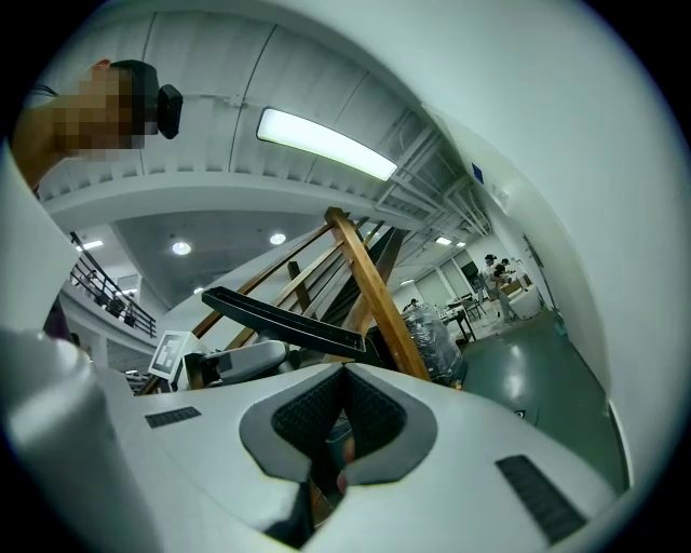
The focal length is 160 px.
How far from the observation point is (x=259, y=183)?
1120 millimetres

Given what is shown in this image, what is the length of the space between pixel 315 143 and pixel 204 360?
1.250 meters

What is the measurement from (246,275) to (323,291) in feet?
5.737

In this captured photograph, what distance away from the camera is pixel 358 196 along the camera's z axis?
75.10 inches

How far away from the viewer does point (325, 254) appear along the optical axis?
127.1 centimetres

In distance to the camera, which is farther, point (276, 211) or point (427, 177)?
point (427, 177)

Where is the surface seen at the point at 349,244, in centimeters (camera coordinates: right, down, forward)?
(3.0, -31.5, 143.7)

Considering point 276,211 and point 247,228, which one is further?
point 247,228

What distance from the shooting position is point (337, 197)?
5.259ft

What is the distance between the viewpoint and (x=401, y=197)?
1878 millimetres

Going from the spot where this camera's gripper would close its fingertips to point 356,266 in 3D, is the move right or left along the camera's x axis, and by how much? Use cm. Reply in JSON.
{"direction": "right", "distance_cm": 10.1}

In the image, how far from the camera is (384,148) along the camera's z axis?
1.370m

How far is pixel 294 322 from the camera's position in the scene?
0.232 meters

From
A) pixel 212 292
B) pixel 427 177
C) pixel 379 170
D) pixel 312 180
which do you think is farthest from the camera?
pixel 427 177

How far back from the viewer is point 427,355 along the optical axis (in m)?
1.539

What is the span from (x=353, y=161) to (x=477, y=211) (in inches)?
138.59

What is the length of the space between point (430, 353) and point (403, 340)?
25.49 inches

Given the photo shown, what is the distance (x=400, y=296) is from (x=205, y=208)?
4.992 metres

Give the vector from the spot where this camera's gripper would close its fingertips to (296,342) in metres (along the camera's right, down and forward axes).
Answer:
(-0.060, 0.033, 0.102)

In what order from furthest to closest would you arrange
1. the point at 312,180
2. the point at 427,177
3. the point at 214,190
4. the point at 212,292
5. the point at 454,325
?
the point at 454,325
the point at 427,177
the point at 312,180
the point at 214,190
the point at 212,292

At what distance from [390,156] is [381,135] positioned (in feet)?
0.898

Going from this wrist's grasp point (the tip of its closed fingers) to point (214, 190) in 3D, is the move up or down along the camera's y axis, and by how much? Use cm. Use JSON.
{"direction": "up", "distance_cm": 70.0}

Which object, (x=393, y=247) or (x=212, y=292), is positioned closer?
(x=212, y=292)

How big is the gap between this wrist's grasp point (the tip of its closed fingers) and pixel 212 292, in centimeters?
22.4

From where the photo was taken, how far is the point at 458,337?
2.744 meters

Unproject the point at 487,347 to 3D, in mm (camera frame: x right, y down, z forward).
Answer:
(2159, 1030, 1918)

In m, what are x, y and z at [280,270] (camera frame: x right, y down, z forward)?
(-1.073, -0.151, 2.549)
